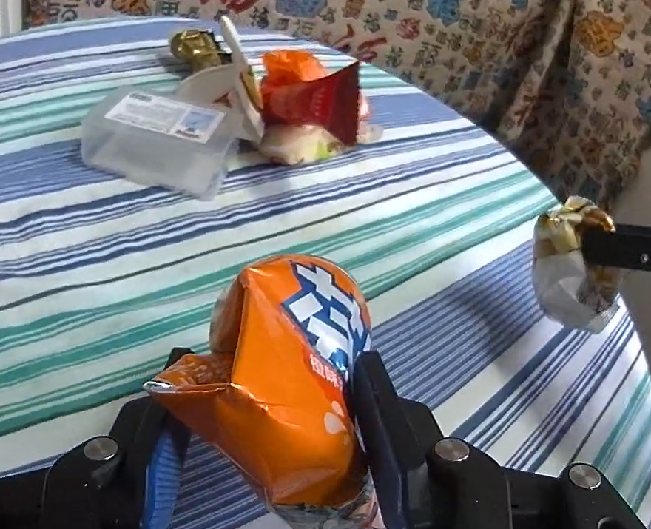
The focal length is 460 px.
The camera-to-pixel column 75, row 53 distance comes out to 12.5 inches.
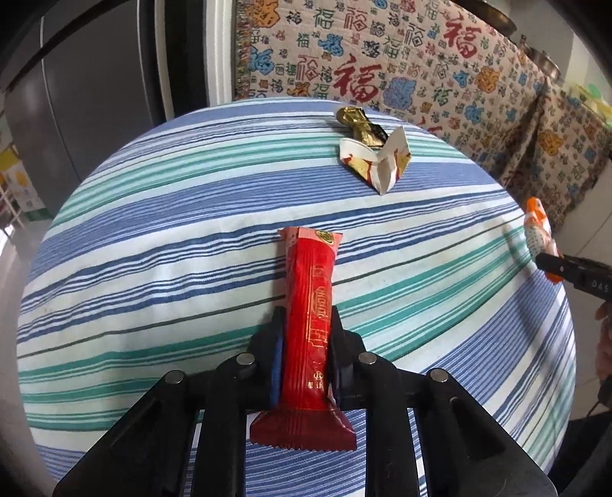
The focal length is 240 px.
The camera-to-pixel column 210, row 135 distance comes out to 9.1 inches.
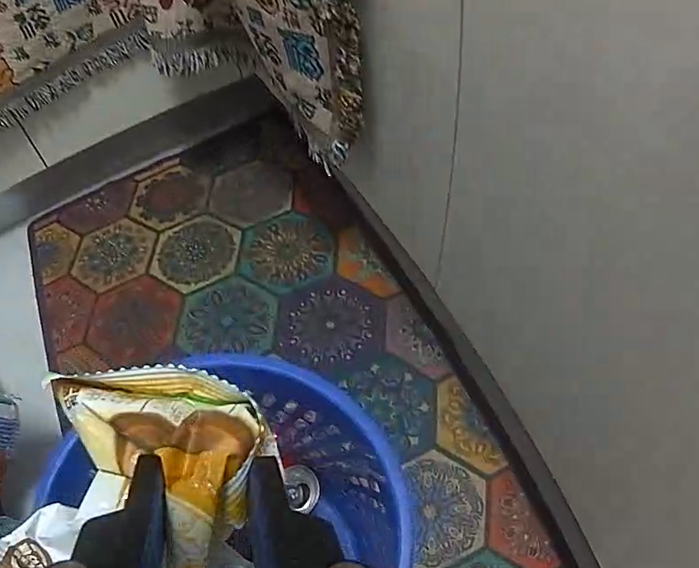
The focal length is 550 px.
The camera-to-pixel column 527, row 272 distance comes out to 14.6 inches.
